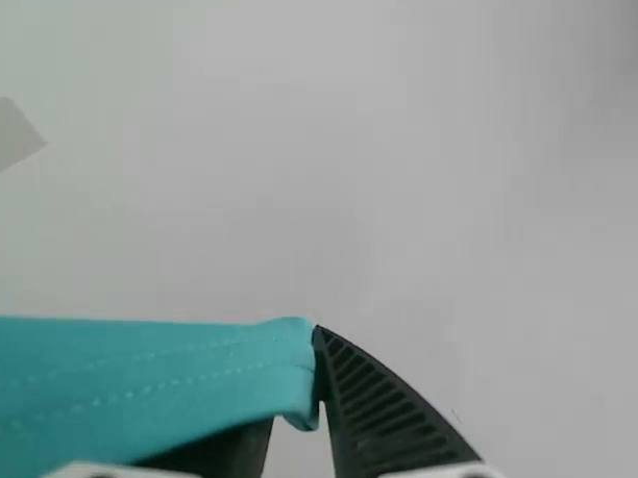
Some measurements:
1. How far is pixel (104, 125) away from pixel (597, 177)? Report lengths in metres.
0.792
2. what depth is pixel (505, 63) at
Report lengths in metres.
0.748
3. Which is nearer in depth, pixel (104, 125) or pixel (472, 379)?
pixel (104, 125)
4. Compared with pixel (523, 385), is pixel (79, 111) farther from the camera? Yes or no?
no
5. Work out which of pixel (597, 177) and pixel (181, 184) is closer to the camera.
pixel (181, 184)
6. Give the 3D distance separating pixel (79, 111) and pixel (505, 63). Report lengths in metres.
0.618
